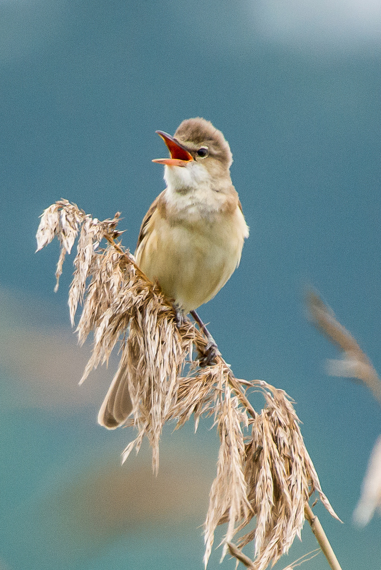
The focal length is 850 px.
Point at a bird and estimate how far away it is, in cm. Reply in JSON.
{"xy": [187, 233], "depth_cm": 41.4}
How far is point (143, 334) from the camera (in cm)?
33.3
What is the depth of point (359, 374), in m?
0.227
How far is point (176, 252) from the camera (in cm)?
41.5
